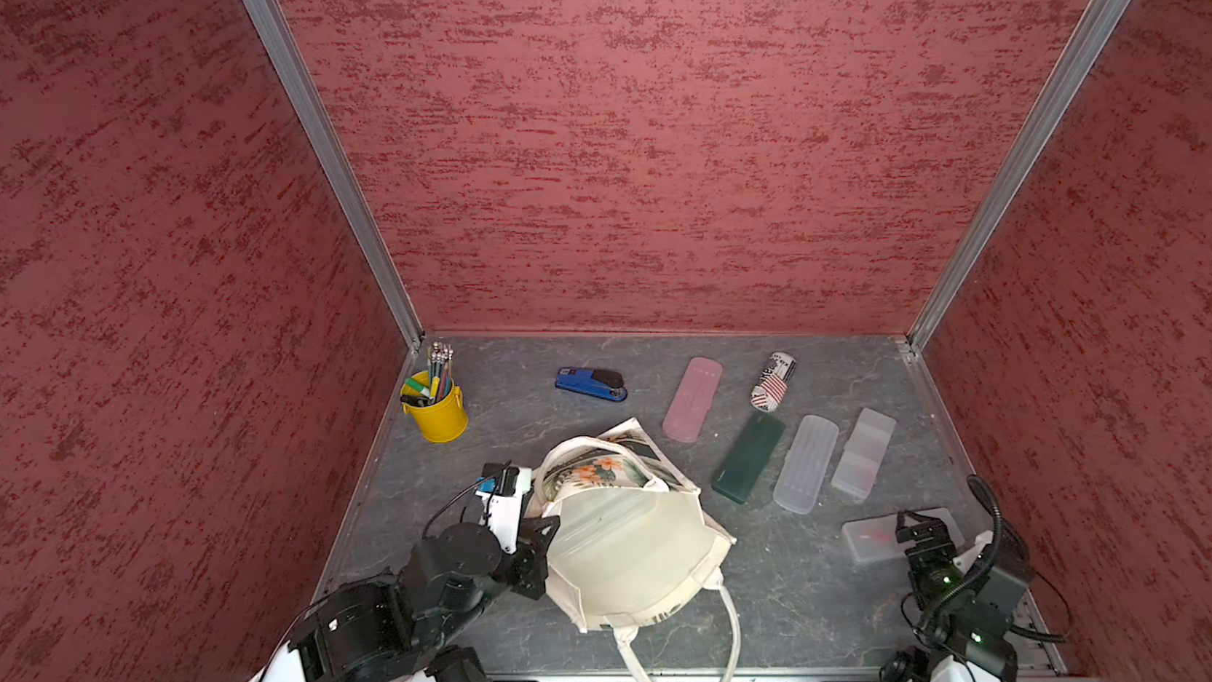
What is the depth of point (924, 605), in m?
0.766
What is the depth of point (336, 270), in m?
0.966
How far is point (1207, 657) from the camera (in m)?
0.630
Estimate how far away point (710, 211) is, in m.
1.009
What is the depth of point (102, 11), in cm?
54.1
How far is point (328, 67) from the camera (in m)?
0.824
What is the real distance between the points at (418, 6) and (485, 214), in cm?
33.7
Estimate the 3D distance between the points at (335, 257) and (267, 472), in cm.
40.3
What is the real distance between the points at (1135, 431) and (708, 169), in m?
0.748
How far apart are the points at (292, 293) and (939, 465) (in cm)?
118.9
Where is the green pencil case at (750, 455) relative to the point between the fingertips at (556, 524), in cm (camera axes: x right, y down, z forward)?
32.0, -3.9, 36.7
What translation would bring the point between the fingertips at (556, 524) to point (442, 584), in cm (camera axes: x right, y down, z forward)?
-6.0, -0.6, -21.8
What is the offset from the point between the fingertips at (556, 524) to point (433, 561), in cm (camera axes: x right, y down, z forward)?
-6.6, -2.8, -22.5
